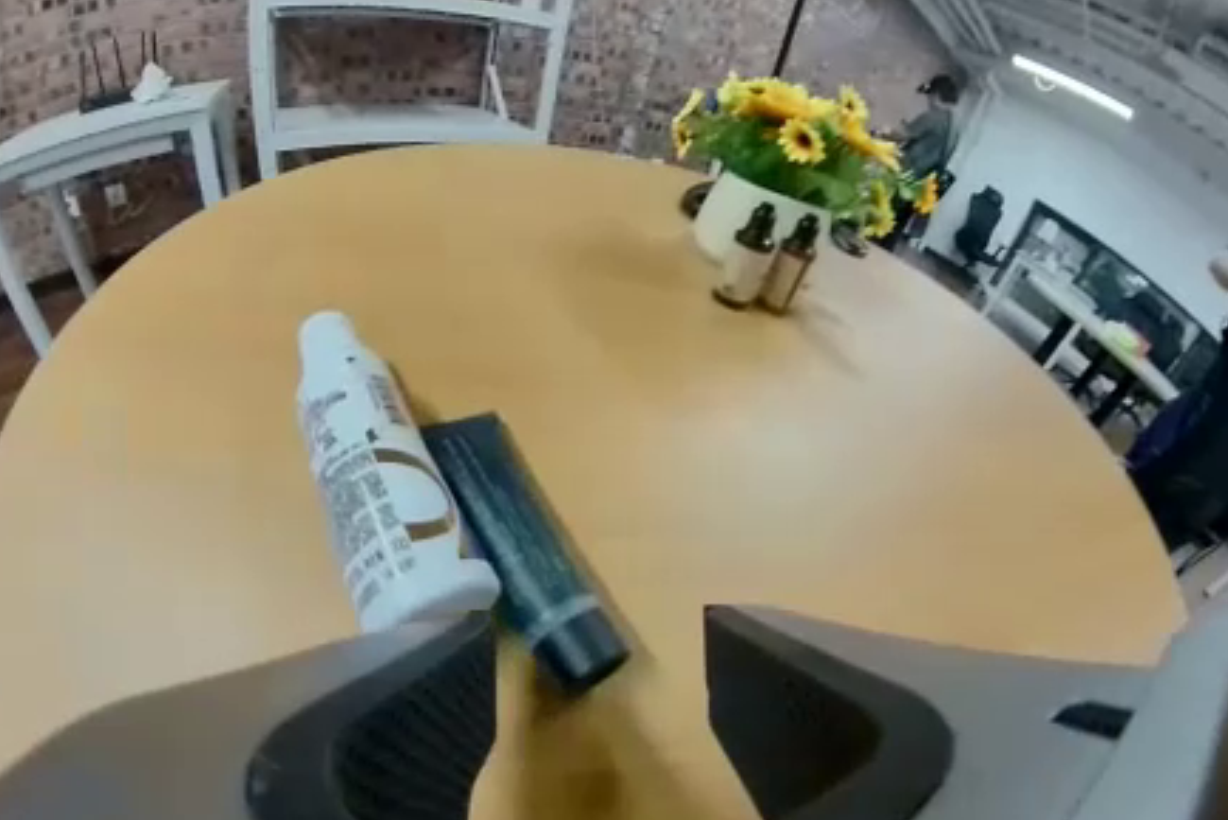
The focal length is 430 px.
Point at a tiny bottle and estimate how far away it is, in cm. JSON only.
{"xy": [747, 262], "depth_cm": 29.4}
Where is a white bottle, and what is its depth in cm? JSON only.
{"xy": [395, 529], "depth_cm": 10.5}
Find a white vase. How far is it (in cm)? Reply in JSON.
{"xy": [735, 197], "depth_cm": 35.3}
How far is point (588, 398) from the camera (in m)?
0.214
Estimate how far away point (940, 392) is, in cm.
30.5
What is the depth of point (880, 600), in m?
0.154
